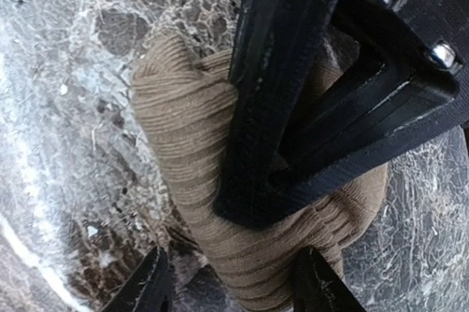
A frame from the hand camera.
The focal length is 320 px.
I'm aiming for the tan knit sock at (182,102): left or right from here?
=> Left.
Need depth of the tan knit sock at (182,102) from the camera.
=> Roughly 8 cm from the viewpoint.
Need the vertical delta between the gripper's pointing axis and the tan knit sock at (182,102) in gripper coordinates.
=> Should be 5 cm up.
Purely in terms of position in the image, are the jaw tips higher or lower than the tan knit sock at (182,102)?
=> The jaw tips are lower in the image.
